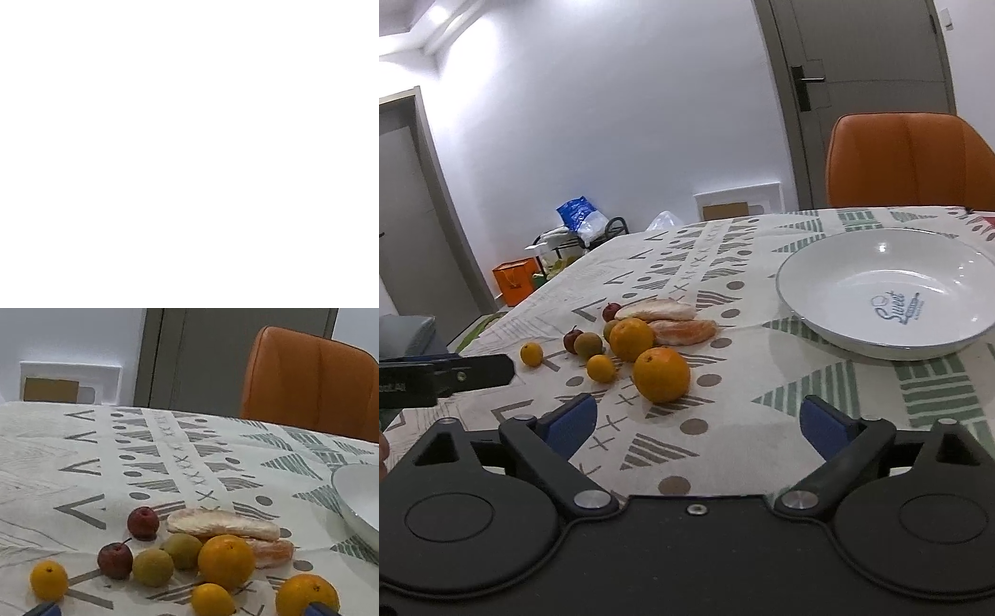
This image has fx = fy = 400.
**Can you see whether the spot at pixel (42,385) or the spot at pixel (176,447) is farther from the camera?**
spot at pixel (42,385)

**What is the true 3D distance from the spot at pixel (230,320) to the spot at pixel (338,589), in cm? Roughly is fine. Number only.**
162

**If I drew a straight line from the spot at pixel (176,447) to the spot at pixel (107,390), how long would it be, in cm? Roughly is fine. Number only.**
134

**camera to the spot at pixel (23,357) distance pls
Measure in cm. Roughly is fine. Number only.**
162

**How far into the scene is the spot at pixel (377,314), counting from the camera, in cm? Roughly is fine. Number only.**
147

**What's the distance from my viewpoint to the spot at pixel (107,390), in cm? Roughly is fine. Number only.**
174

